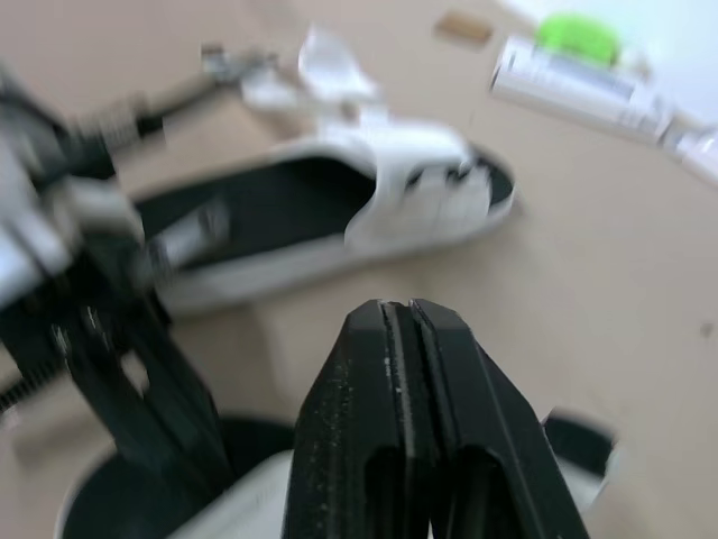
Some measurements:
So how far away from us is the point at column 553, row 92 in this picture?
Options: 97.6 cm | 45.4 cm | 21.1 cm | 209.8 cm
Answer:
45.4 cm
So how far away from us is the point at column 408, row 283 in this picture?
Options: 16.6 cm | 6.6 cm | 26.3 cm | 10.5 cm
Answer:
26.3 cm
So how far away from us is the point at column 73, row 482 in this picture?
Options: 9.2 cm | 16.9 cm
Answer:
16.9 cm
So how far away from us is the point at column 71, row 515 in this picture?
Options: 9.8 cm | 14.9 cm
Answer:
14.9 cm
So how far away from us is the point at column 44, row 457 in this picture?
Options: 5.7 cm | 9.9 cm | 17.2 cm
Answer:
17.2 cm
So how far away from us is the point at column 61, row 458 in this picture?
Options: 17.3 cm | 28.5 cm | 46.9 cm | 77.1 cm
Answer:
17.3 cm
